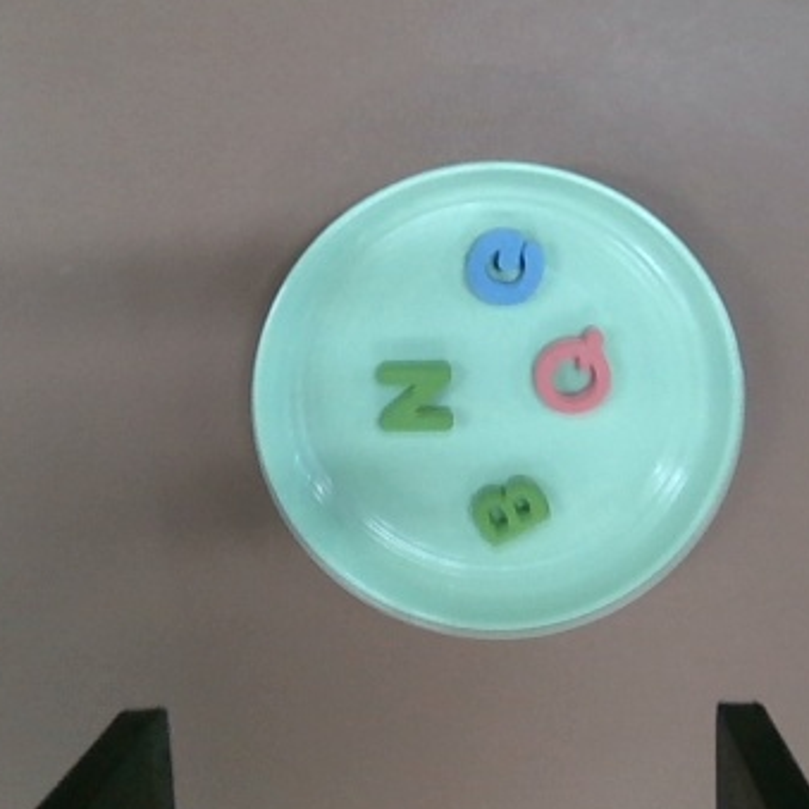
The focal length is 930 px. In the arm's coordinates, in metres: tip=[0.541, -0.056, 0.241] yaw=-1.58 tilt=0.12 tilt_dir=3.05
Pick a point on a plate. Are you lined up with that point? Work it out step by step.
Plate: at (495, 402)
Going straight down, the gripper lands at: (478, 393)
Error right in the image ≈ 0.007 m
Error up in the image ≈ -0.004 m
Image right, in the arm's axes = (cos(yaw), sin(yaw)) = (cos(-1.58), sin(-1.58)) = (-0.009, -1.000)
Image up, in the arm's axes = (-sin(yaw), cos(yaw)) = (1.000, -0.009)
Move = error right × image right + error up × image up = 0.007 × (-0.009, -1.000) + (-0.004) × (1.000, -0.009) = (-0.004, -0.007) m
Target = tip + move = (0.541, -0.056) + (-0.004, -0.007) = (0.537, -0.063) m
Distance to move = √((-0.004)² + (-0.007)²) = 0.008 m
Lined up (within 0.02 m)? 0.008 < 0.02, so yes
